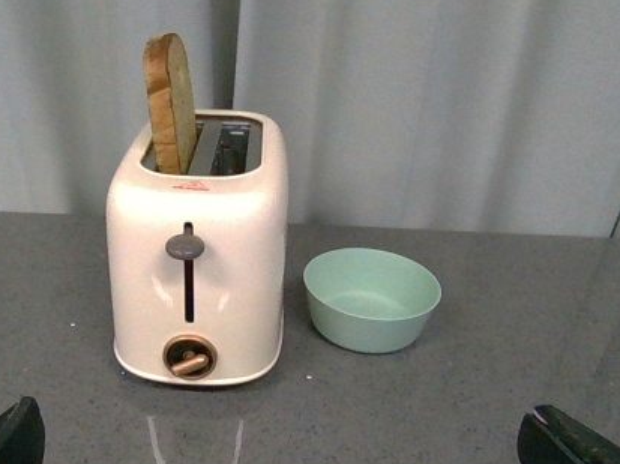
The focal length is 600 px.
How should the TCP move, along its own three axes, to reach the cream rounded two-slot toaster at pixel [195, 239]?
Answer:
2.5 cm left / 8.7 cm down / 26.5 cm forward
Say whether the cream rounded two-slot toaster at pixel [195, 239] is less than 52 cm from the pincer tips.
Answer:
yes
